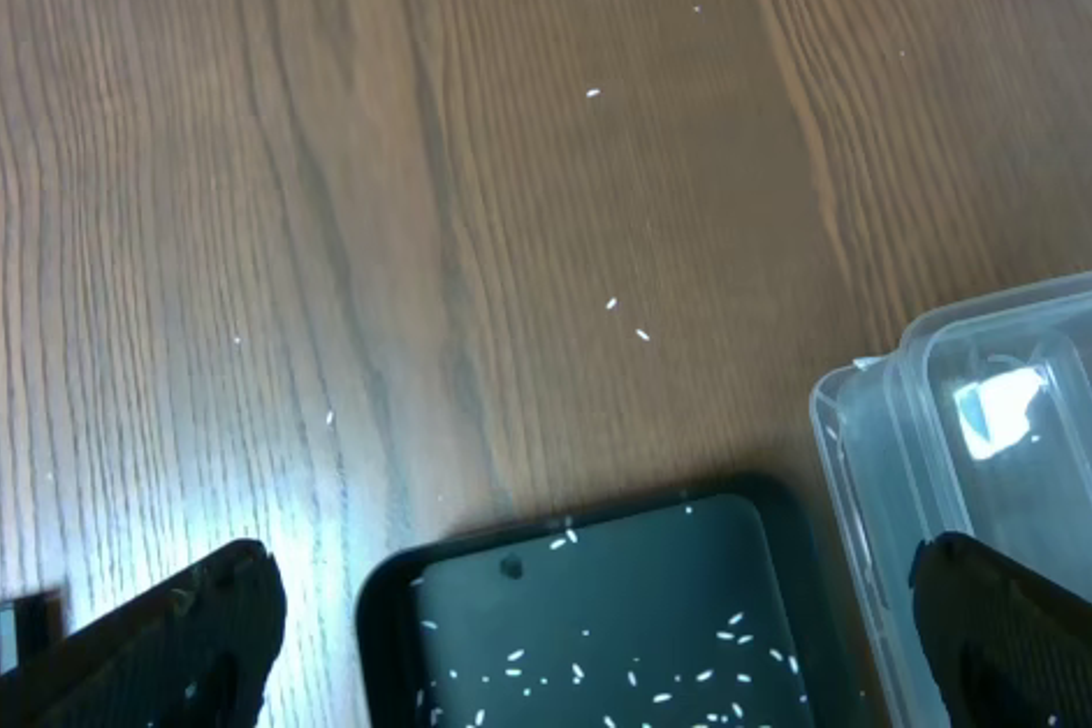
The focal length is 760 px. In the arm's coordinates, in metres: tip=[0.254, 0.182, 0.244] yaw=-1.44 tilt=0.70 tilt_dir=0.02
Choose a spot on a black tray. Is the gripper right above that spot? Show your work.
Black tray: at (543, 622)
Going straight down, the gripper lands at: (532, 519)
Error right in the image: about 0.006 m
Error up in the image: about -0.043 m
Image right, in the arm's axes = (cos(yaw), sin(yaw)) = (cos(-1.44), sin(-1.44)) = (0.130, -0.991)
Image up, in the arm's axes = (-sin(yaw), cos(yaw)) = (0.991, 0.130)
Move = error right * image right + error up * image up = 0.006 * (0.130, -0.991) + (-0.043) * (0.991, 0.130) = (-0.042, -0.012) m
Goal = tip + move = (0.254, 0.182) + (-0.042, -0.012) = (0.212, 0.170) m
Length of the move = sqrt((-0.042)^2 + (-0.012)^2) = 0.044 m
Lined up (within 0.02 m)? 0.044 >= 0.02, so no
